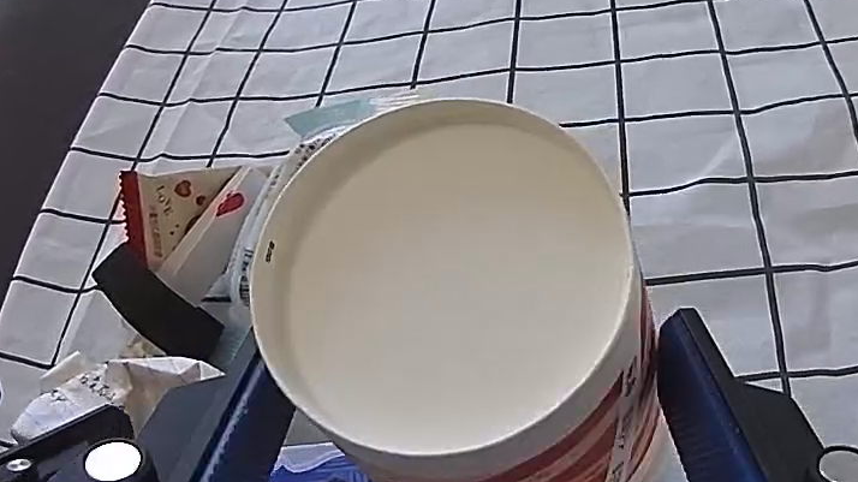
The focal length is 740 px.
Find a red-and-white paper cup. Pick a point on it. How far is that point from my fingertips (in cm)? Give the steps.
Where the fingertips would meet: pixel (486, 339), depth: about 12.9 cm
Red-and-white paper cup: pixel (450, 292), depth: about 9.6 cm
Ahead = object depth - fingertip depth = 9.6 - 12.9 = -3.3 cm
Right of the fingertips: about -0.5 cm
Down from the fingertips: about -1.6 cm
Distance = sqrt(ahead^2 + right^2 + down^2) = sqrt((-3.3)^2 + (-0.5)^2 + (-1.6)^2) = 3.7 cm
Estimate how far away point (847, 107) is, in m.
0.27
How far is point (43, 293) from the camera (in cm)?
28.8
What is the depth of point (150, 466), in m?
0.07
